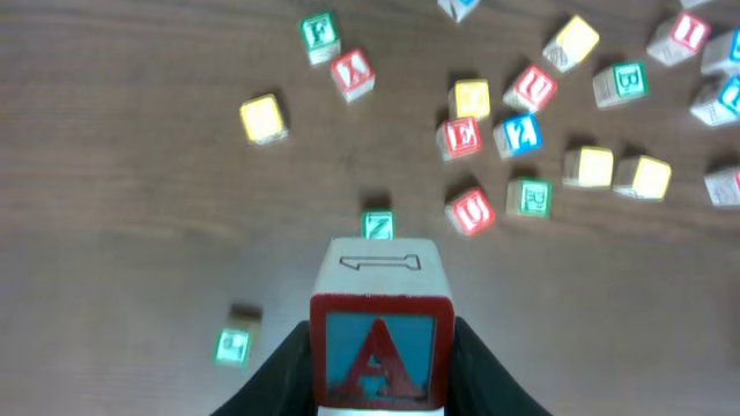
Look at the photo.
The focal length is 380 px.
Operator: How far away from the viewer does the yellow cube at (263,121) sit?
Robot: 327 mm.
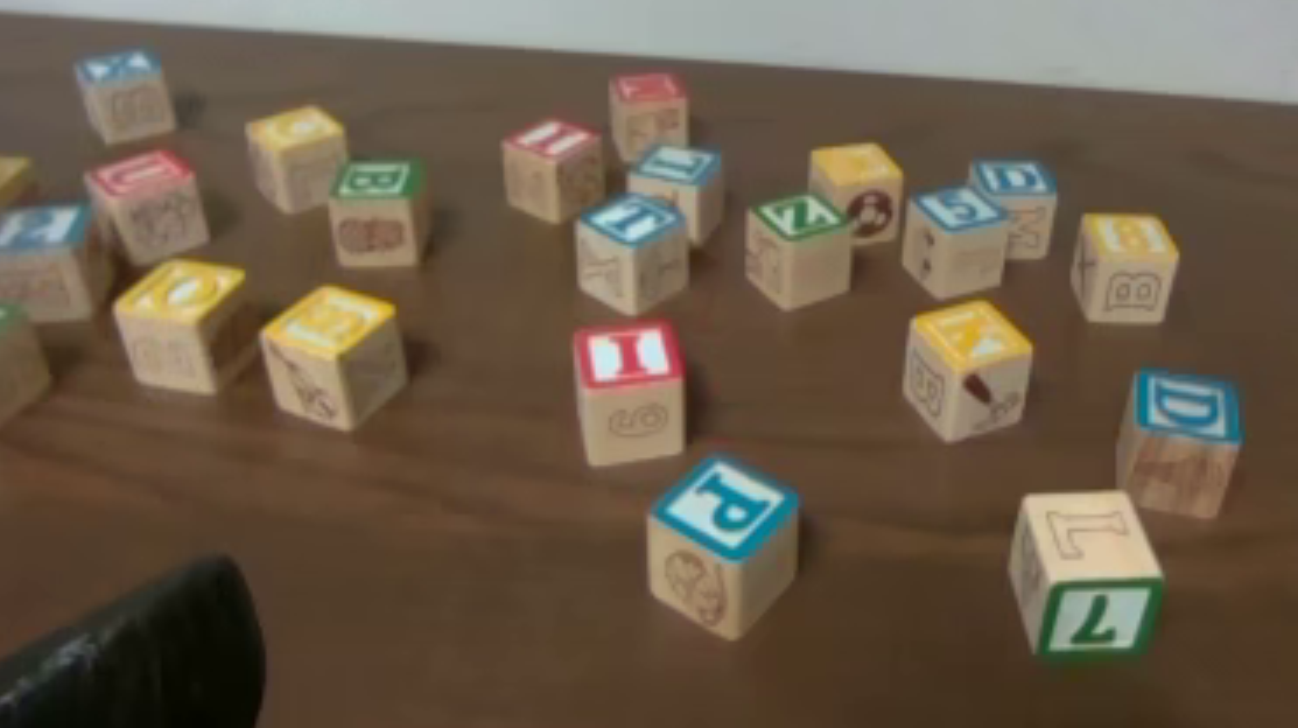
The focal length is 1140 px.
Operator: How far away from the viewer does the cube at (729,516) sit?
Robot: 291 mm.
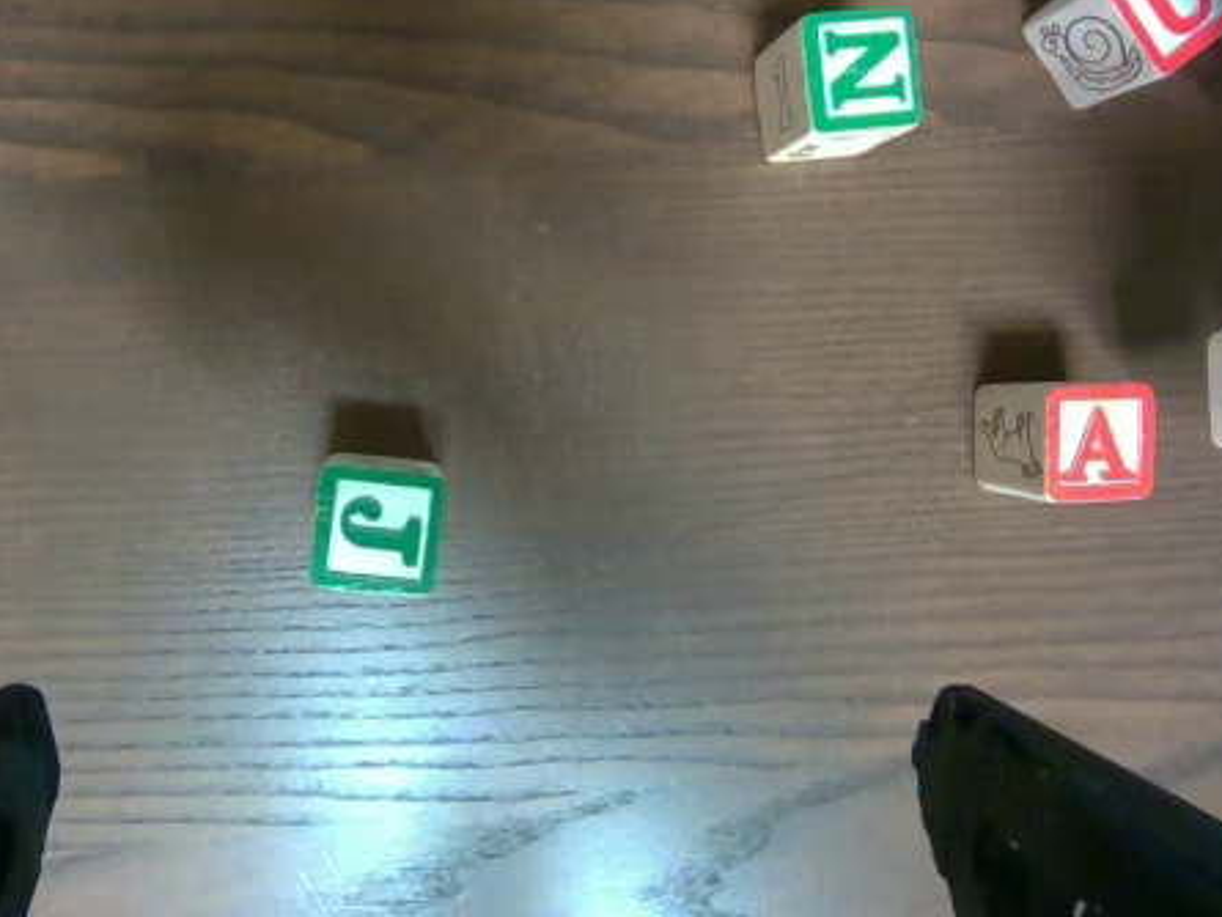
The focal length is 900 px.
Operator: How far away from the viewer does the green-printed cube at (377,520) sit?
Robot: 211 mm.
